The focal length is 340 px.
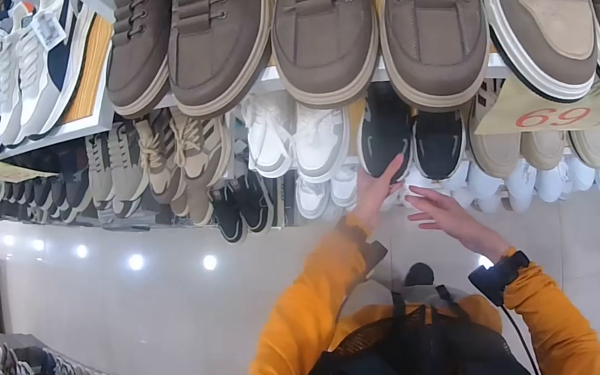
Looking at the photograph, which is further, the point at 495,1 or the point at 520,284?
the point at 520,284

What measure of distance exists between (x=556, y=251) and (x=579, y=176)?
532 millimetres

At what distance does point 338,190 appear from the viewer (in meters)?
1.03

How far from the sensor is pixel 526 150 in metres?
0.54

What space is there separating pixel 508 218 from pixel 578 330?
1062 millimetres

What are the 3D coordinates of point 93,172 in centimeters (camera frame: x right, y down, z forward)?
(-56.2, -3.3, 81.0)

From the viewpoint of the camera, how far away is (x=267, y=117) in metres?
0.65

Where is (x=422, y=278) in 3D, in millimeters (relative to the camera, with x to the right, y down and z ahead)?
(490, 376, 1303)

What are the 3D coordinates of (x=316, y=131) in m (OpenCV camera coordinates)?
(0.029, -0.103, 0.627)

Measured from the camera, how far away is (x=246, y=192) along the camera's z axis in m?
1.09

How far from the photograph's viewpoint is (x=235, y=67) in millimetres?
299

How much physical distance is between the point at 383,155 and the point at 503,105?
0.912 feet

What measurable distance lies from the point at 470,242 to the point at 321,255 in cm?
22.3

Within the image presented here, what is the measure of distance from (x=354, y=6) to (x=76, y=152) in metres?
0.88

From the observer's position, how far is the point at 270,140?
66.4cm

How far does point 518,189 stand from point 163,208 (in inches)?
46.79

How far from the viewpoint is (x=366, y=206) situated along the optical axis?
54.4cm

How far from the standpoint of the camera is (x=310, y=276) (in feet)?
1.55

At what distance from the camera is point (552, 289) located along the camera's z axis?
0.34m
